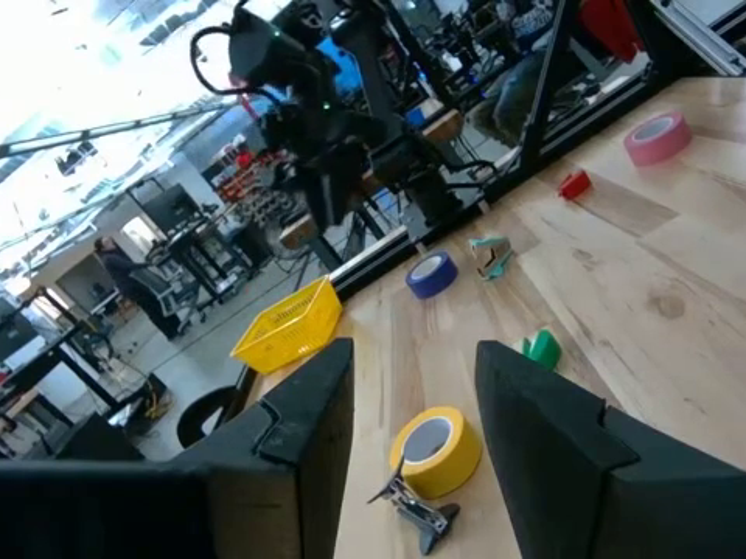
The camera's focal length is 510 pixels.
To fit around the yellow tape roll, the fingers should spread 2.2 inches.
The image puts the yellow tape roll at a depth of 13.8 inches.
